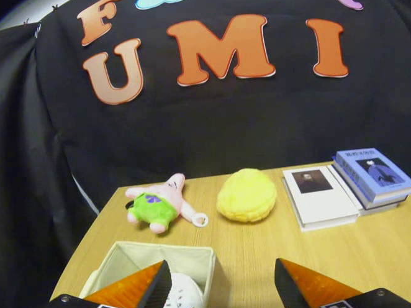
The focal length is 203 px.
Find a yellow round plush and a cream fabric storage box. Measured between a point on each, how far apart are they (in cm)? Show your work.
Yellow round plush: at (248, 195), depth ≈ 48.6 cm
Cream fabric storage box: at (191, 256), depth ≈ 29.0 cm
Difference across the image ≈ 14.3 cm
Depth difference = 48.6 − 29.0 = 19.6 cm
Total distance = √(difference across the image² + depth difference²) = √(14.3² + 19.6²) = 24.3 cm
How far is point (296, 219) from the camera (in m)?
0.509
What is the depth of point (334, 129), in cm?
72.4
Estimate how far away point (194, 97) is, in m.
0.685
